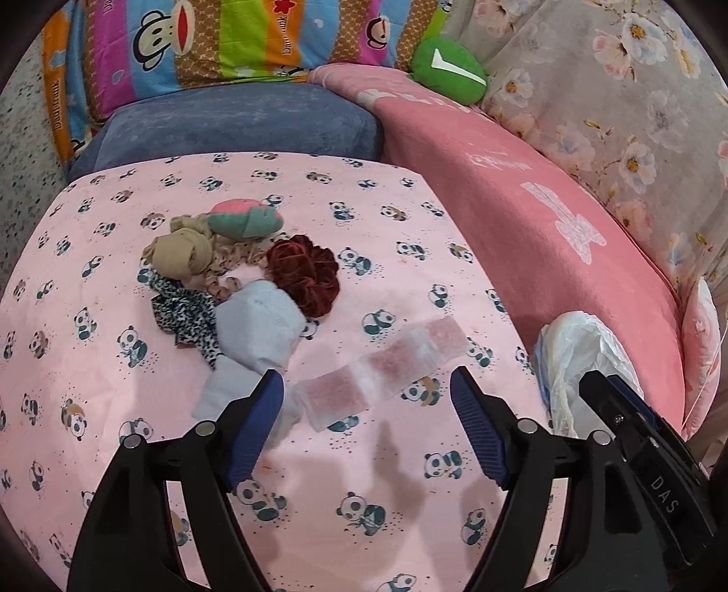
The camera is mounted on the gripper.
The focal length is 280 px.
(1) How far does the camera sit from the spot at pixel (355, 105) in millimetres? Answer in a sentence.
Solution: It's 666 mm away.
(2) How far away does the leopard-print strip at (184, 312) sit from the point where this was shot in millimetres? Tell me briefly.
Solution: Depth: 179 mm.
(3) How far from the pale blue folded cloth at (259, 326) is the dark red velvet scrunchie at (302, 273) in millimetres? Answer in a sentence.
Solution: It comes to 54 mm.
(4) Which is further into the scene, the dark red velvet scrunchie at (302, 273) or the spot at pixel (210, 333)? Answer in a sentence.
Solution: The dark red velvet scrunchie at (302, 273), it's more distant.
(5) Which is the more faraway one, the tan knotted fabric at (181, 253) or the coral-pink blanket at (523, 218)? Tell me briefly.
Solution: The coral-pink blanket, by depth.
(6) How far is the pale blue folded cloth at (259, 326) from where the picture was taken in millimetres? Tell me briefly.
Solution: Approximately 173 mm.
